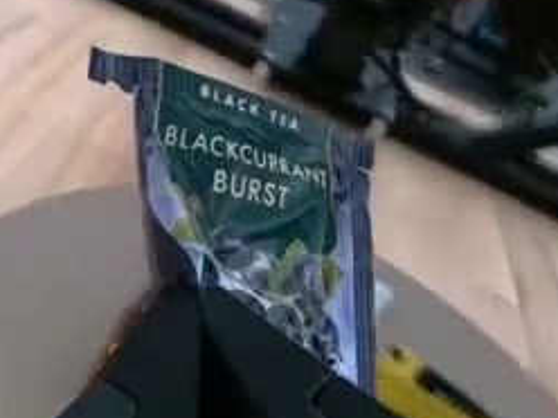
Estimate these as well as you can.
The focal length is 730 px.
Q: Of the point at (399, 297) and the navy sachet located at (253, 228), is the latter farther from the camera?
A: Nope.
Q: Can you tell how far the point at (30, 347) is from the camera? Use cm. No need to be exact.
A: 29 centimeters.
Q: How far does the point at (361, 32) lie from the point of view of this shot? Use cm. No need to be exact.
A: 61 centimeters.
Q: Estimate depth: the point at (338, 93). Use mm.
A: 625 millimeters.
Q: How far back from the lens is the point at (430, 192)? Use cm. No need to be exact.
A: 60 centimeters.
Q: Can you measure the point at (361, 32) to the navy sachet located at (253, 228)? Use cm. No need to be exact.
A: 51 centimeters.
